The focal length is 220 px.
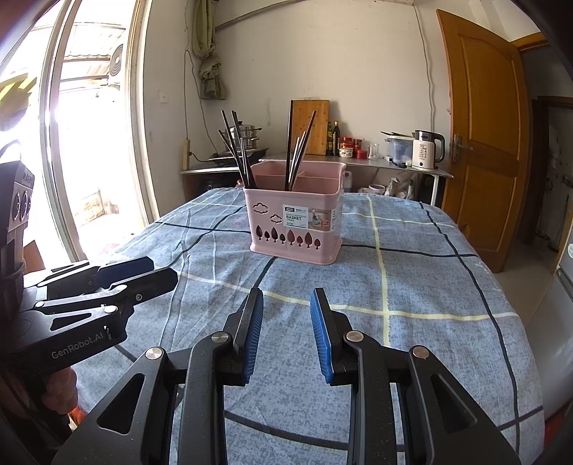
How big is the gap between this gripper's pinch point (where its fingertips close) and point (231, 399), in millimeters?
115

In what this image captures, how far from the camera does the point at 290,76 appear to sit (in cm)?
139.0

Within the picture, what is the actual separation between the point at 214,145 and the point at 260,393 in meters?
1.961

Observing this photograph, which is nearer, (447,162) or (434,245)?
(434,245)

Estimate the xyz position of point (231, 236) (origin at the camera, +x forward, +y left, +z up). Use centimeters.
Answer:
(41.8, 10.4, 0.7)

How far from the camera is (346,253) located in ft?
1.166

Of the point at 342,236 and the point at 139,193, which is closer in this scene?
the point at 342,236

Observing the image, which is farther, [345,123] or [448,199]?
[345,123]

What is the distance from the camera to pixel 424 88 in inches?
44.04

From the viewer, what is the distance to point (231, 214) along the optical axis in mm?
534

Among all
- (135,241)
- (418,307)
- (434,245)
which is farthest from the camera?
(135,241)

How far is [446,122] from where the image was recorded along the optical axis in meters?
1.182

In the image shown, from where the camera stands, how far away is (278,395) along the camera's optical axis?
0.155m

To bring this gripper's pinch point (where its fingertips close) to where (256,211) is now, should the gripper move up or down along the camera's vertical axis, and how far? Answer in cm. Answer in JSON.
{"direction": "up", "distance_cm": 8.2}

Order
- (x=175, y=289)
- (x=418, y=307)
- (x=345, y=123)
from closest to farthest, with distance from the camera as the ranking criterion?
1. (x=418, y=307)
2. (x=175, y=289)
3. (x=345, y=123)

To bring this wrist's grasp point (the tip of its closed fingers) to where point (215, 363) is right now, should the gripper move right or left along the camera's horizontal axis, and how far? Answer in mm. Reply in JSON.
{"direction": "left", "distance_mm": 24}

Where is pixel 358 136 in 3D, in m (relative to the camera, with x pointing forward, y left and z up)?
(1.477, -0.554, 0.785)

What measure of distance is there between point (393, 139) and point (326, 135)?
0.490 m

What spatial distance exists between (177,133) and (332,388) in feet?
5.624

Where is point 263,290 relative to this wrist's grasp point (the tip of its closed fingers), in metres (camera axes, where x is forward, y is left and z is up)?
(0.152, 0.029, -0.029)

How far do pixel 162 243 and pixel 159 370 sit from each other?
414 mm

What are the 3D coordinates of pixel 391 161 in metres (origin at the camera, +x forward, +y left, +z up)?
(1.302, -0.723, 0.532)

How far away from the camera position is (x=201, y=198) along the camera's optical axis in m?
0.681

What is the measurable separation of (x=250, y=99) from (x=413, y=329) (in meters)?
1.911

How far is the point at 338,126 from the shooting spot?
1.484 meters

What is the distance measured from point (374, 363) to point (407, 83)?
1.867 meters

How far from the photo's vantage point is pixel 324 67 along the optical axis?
50.70 inches
